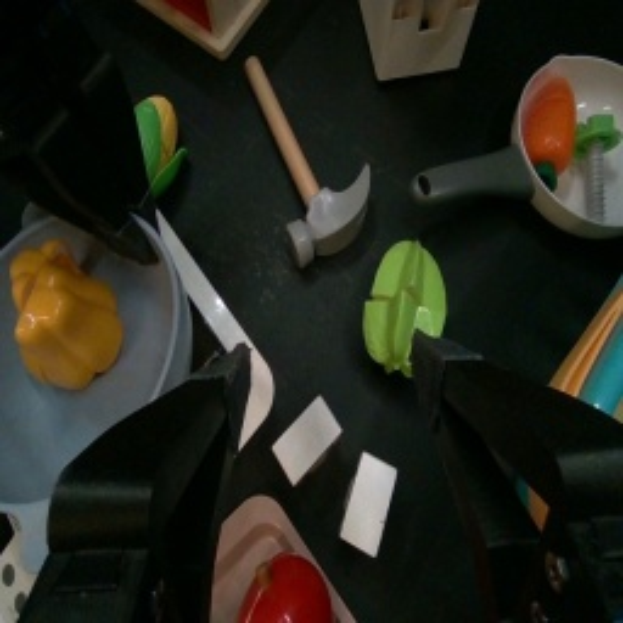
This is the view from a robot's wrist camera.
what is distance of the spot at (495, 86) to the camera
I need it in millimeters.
349 millimeters
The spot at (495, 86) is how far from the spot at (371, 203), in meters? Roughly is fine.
0.15 meters
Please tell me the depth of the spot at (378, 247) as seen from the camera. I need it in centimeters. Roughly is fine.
31 centimeters
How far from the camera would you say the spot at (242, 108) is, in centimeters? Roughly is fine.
35 centimeters
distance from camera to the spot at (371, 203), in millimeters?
319 millimeters
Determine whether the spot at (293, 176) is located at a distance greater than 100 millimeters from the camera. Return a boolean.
true
